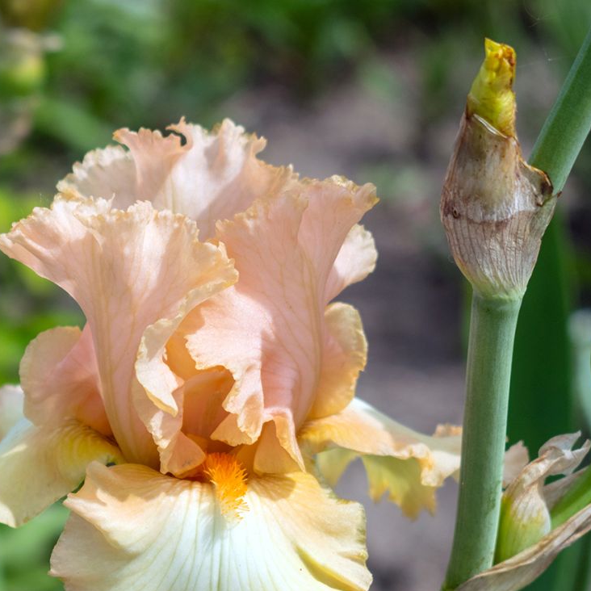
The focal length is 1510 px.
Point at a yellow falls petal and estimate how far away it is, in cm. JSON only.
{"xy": [213, 590], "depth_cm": 30.8}
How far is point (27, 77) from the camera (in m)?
0.536
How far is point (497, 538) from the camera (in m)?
0.320
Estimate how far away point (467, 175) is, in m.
0.292
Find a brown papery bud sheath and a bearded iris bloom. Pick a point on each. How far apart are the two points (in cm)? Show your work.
Brown papery bud sheath: at (495, 187), depth ~ 29.2 cm
Bearded iris bloom: at (191, 426), depth ~ 34.0 cm
Offset across the image ~ 7.5 cm
Depth offset = 34.0 - 29.2 = 4.8 cm
Distance = sqrt(offset across the image**2 + depth offset**2) = sqrt(7.5**2 + 4.8**2) = 8.9 cm
